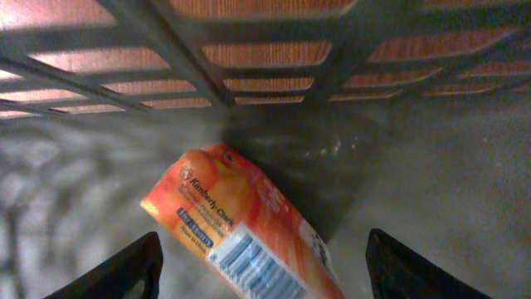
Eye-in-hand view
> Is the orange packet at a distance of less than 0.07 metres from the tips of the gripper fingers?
Yes.
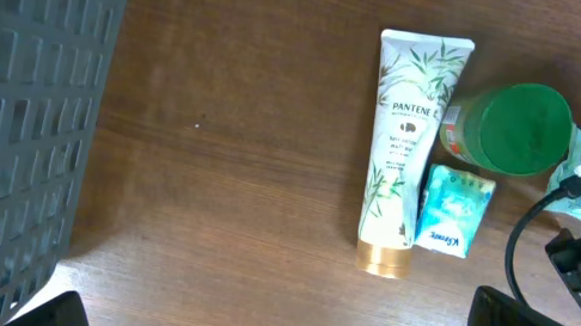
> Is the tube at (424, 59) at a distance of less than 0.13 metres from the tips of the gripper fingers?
No.
